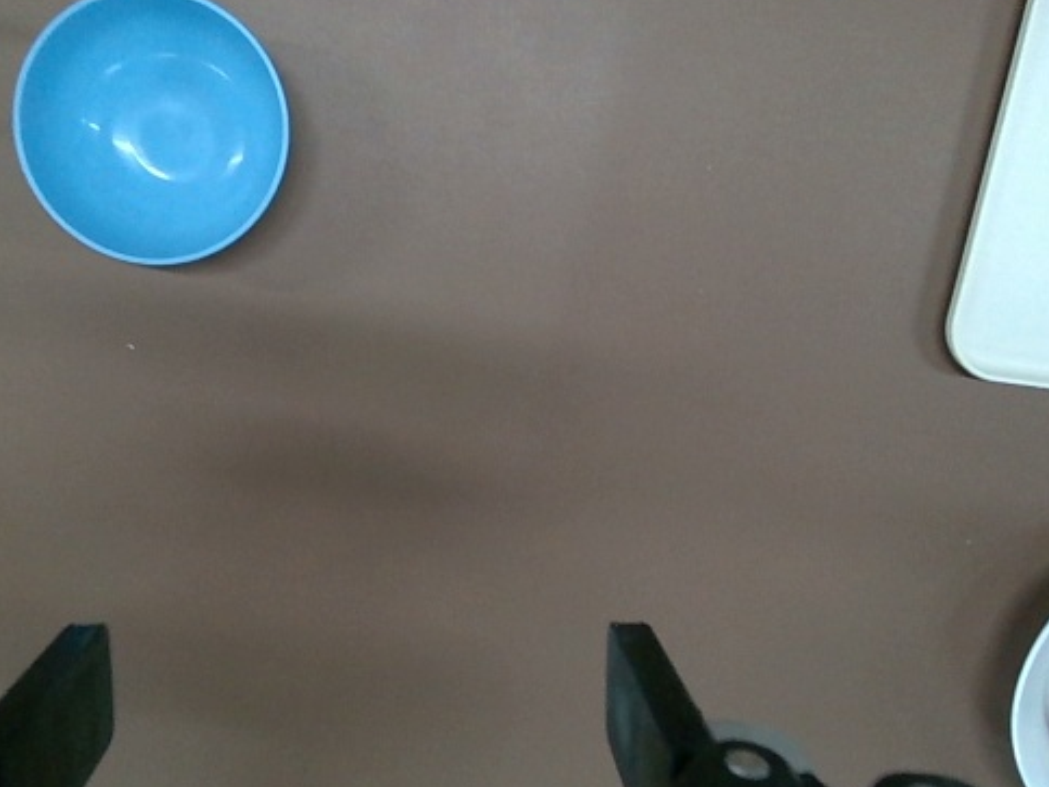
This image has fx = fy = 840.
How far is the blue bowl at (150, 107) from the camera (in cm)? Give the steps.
Physical size ≈ 13.3 cm
Edges: (14, 124), (287, 124)
Size in the image = 287 − 14 = 273 px
Distance from the camera = focal length × physical size ÷ size in the image = 840 × 13.3 ÷ 273 = 40.9 cm
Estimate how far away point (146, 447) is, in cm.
49.4
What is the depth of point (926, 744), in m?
0.544
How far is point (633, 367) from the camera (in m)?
0.493
